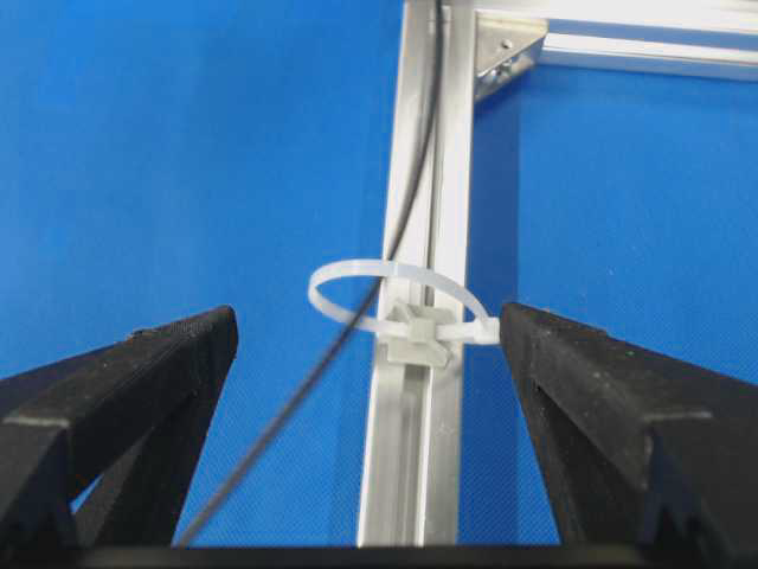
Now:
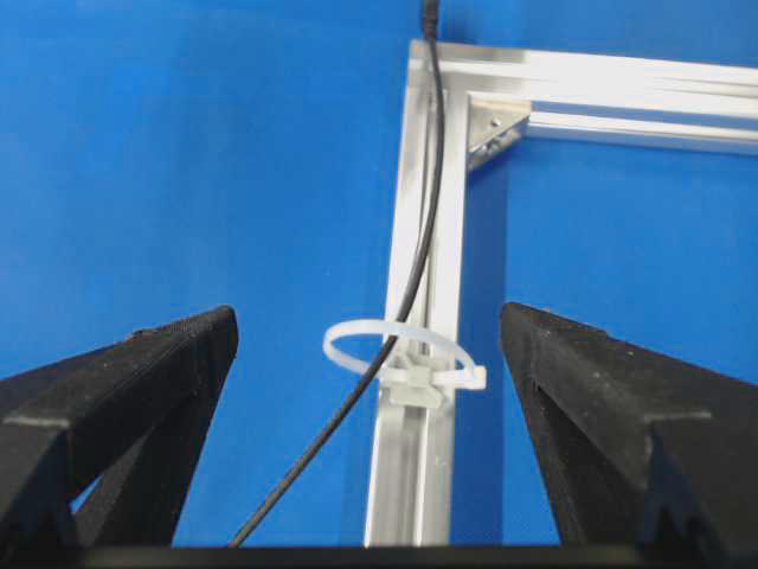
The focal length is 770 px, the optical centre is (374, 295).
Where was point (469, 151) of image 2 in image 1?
[477, 76]
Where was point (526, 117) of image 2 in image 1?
[540, 40]
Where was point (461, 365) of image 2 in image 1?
[471, 316]
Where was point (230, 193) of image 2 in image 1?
[205, 129]
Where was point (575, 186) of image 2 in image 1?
[595, 119]
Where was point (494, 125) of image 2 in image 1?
[505, 47]
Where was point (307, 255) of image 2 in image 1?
[292, 197]
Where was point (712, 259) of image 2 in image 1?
[752, 199]
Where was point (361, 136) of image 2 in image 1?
[354, 65]
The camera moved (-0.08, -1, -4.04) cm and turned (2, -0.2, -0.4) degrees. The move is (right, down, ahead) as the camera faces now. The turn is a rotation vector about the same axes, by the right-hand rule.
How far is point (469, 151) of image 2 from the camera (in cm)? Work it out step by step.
In image 1: (477, 76)
Lens distortion: small
Corrected for the turn = (477, 76) rotated by (-2, 0.2, 0.4) degrees = (480, 105)
Parallax in y = 105 - 151 = -46 px
Pixels from centre = 105 - 295 = -190 px
Depth = (focal length × move down - pixels from centre × move ahead) / parallax = (770 × (-1) - (-190) × (-4.04)) / (-46) = (-770 - 767.6) / (-46) = -1537.6 / (-46) = 33.4 cm
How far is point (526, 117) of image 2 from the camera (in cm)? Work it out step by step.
In image 1: (540, 40)
Lens distortion: small
Corrected for the turn = (540, 40) rotated by (-2, 0.2, 0.4) degrees = (543, 70)
Parallax in y = 70 - 117 = -47 px
Pixels from centre = 70 - 295 = -225 px
Depth = (focal length × move down - pixels from centre × move ahead) / parallax = (770 × (-1) - (-225) × (-4.04)) / (-47) = (-770 - 909) / (-47) = -1679 / (-47) = 35.7 cm
